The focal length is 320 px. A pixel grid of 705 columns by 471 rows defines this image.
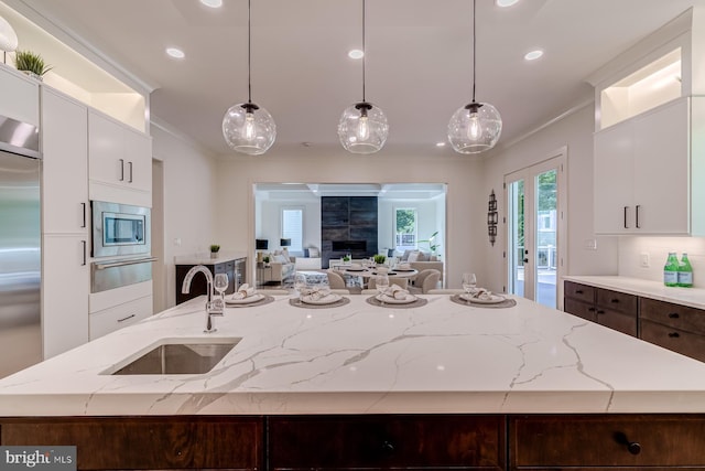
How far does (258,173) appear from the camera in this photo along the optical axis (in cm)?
598

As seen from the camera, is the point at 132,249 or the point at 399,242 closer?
the point at 132,249

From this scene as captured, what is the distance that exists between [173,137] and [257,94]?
197 centimetres

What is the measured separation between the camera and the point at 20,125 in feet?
5.93

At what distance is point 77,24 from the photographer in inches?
86.7

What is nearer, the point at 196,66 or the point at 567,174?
the point at 196,66

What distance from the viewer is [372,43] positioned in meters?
2.43

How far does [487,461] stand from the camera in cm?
90

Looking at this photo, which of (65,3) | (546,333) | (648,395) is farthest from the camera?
(65,3)

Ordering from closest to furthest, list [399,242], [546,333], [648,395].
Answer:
[648,395] → [546,333] → [399,242]

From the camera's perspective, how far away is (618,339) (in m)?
1.23

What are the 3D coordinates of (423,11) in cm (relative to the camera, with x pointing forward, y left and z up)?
(205, -45, 142)

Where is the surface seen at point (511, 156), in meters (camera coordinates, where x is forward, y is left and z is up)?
(5.10, -2.51, 1.25)

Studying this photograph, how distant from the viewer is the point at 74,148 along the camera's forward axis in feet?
7.26

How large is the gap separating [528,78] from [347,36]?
1.81 meters

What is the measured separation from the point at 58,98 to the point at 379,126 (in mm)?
2059

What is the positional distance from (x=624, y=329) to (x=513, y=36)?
7.60 ft

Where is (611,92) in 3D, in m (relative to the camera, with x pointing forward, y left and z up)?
(2.92, -2.35, 1.29)

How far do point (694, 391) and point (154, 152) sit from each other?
4902 mm

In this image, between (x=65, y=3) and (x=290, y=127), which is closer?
(x=65, y=3)

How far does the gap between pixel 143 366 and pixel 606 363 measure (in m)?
1.58

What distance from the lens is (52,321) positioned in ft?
6.59

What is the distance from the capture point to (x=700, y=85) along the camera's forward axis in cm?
212
